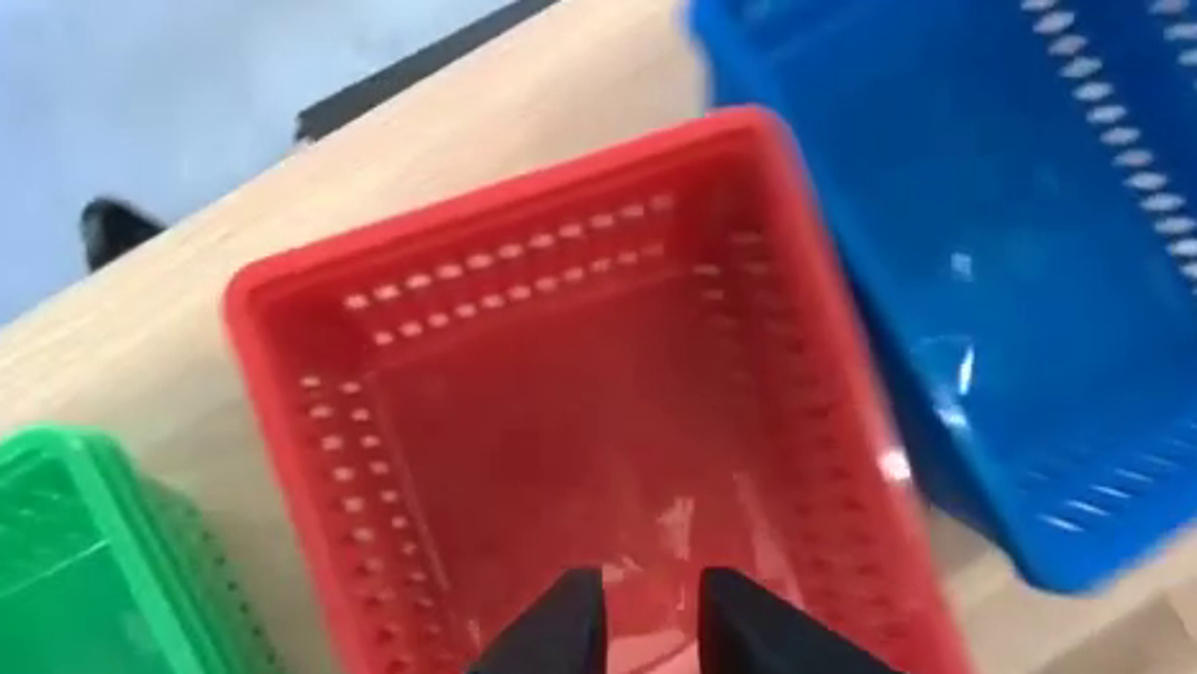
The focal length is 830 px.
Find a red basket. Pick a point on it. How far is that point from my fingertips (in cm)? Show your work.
Where the fingertips would meet: pixel (664, 608), depth ≈ 11.0 cm
Red basket: pixel (608, 434), depth ≈ 23.0 cm
Ahead = object depth - fingertip depth = 23.0 - 11.0 = 12.0 cm
Right of the fingertips ≈ -0.4 cm
Down from the fingertips ≈ -2.7 cm
Distance = √(ahead² + right² + down²) = √(12.0² + (-0.4)² + (-2.7)²) = 12.3 cm
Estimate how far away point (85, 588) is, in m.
0.213
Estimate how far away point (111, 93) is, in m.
1.189
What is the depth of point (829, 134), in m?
0.228
